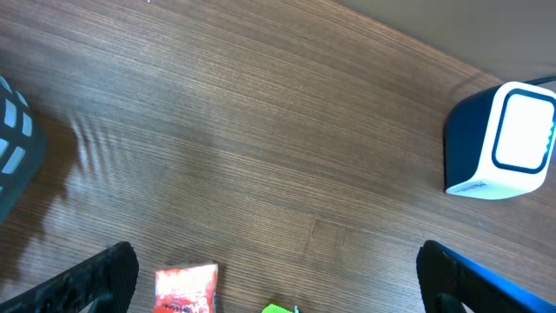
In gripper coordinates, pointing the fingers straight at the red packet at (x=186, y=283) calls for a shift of 8cm left and 13cm down.
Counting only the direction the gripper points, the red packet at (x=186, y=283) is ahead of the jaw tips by 9cm.
